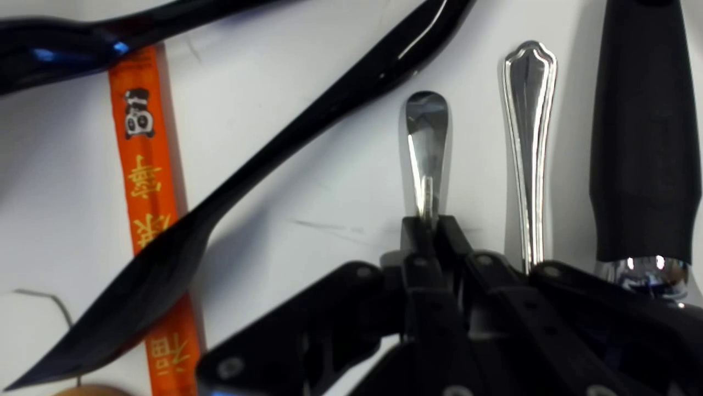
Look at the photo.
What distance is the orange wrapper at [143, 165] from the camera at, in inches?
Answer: approximately 7.3in
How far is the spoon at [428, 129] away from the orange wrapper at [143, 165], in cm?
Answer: approximately 13.0cm
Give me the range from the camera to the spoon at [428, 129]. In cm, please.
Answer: approximately 17.9cm
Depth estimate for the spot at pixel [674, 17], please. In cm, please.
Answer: approximately 15.7cm
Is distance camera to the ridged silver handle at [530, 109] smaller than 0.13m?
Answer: no
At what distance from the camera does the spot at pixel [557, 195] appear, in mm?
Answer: approximately 175mm
